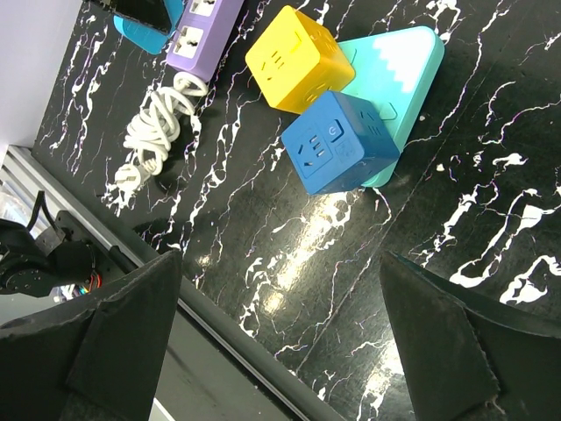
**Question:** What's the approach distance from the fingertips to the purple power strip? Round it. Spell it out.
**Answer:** Thirty-three centimetres.

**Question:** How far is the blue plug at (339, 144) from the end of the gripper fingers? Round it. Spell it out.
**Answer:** Twelve centimetres.

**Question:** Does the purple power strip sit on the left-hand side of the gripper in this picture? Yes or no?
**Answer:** Yes.

